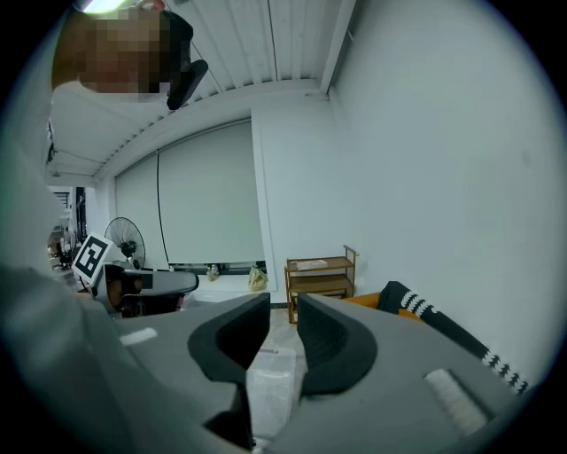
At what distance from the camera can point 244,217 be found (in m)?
1.657

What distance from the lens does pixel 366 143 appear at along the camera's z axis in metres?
0.976

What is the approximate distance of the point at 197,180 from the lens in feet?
5.405

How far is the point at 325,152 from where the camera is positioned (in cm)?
137.3

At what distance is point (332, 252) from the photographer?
1.469 m

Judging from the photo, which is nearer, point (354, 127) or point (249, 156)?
point (354, 127)

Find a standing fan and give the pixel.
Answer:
(124,238)

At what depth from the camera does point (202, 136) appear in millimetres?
1584

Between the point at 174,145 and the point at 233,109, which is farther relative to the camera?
the point at 174,145

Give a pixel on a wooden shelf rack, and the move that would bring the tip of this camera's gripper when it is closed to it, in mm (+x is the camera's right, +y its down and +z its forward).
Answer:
[323, 274], offset (493, 515, 1385)

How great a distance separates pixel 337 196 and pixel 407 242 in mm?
866

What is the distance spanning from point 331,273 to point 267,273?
756 millimetres

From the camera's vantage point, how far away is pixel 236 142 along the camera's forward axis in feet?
5.150

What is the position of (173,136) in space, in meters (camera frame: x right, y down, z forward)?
(-1.666, -1.374, 1.470)

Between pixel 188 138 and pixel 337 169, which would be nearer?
pixel 337 169

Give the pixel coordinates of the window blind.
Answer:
(207, 195)

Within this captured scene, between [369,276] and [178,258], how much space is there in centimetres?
260.1

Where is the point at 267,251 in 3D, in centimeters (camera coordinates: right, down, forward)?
(-17.8, 29.0, 151.7)

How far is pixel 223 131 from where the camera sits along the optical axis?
61.61 inches

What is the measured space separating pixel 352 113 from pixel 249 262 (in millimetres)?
2221
